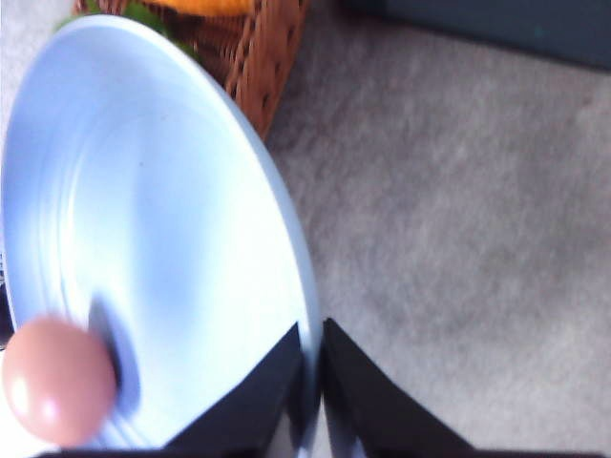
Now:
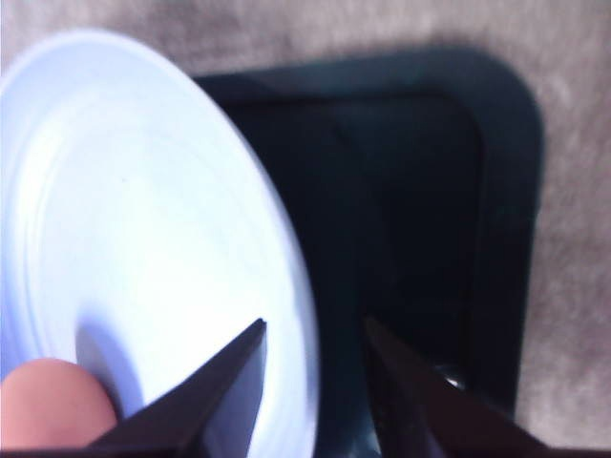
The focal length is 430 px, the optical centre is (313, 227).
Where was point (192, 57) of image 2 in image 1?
out of view
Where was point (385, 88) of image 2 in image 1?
out of view
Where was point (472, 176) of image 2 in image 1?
out of view
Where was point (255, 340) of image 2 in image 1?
on the gripper
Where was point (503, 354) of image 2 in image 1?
out of view
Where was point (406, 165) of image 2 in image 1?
out of view
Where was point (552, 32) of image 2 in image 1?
out of view
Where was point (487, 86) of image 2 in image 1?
out of view
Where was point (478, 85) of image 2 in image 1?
out of view
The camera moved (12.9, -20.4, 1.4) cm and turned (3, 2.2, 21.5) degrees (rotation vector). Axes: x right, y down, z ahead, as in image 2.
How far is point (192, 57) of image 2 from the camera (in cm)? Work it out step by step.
Same point in image 1: out of view, so can't triangulate
Estimated depth ≈ 15.2 cm
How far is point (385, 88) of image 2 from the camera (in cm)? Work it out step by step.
Same point in image 1: out of view, so can't triangulate
Estimated depth ≈ 11.2 cm
